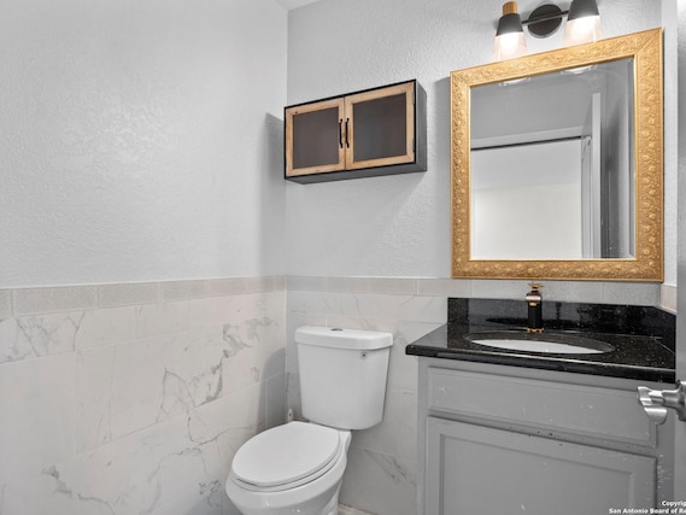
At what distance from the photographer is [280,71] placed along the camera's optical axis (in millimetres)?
2188

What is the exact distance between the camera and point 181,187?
63.9 inches

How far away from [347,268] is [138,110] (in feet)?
3.66

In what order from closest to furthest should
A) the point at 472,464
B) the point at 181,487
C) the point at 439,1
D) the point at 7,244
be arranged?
the point at 7,244, the point at 472,464, the point at 181,487, the point at 439,1

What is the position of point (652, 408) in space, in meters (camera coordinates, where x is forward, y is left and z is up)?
(0.69, -0.49, -0.24)

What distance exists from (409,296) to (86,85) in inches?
57.1

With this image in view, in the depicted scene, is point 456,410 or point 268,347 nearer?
point 456,410

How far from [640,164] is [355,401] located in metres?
1.39

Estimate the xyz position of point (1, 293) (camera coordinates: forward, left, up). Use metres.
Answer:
(1.10, 0.91, -0.10)

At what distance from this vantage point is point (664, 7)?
1.50 metres

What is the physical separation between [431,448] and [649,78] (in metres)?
1.47

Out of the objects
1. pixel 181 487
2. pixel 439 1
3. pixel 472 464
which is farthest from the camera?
pixel 439 1

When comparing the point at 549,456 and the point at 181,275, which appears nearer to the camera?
the point at 549,456

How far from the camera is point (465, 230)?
5.89 feet

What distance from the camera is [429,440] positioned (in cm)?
136

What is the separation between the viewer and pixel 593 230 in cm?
162

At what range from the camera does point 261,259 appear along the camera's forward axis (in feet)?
6.70

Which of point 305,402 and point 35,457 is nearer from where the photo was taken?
point 35,457

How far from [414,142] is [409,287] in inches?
24.8

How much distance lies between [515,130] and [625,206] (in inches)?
19.4

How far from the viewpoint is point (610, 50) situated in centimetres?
157

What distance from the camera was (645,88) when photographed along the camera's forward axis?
1.53m

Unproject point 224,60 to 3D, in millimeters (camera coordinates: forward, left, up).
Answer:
(1837, 517, 859)
